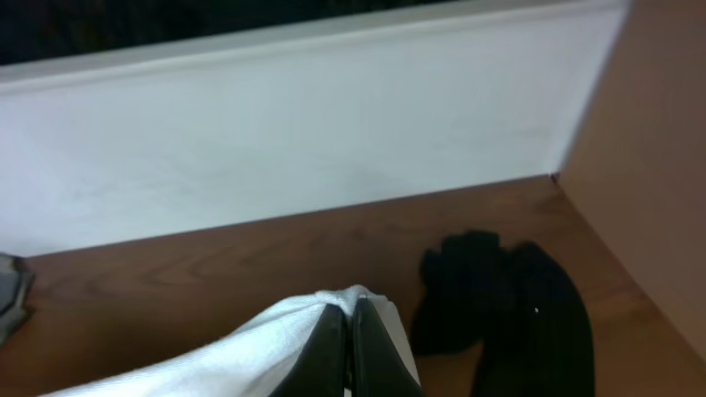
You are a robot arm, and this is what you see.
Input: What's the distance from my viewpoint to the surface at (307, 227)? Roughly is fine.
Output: Maybe 0.76 m.
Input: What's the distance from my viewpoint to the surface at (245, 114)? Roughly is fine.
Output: Maybe 0.60 m.
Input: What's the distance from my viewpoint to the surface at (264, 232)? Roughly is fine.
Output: Maybe 0.76 m.
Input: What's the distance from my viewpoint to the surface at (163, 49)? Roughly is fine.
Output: Maybe 0.52 m.
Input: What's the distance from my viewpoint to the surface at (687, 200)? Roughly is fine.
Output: Maybe 0.51 m.
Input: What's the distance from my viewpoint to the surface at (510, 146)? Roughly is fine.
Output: Maybe 0.74 m.
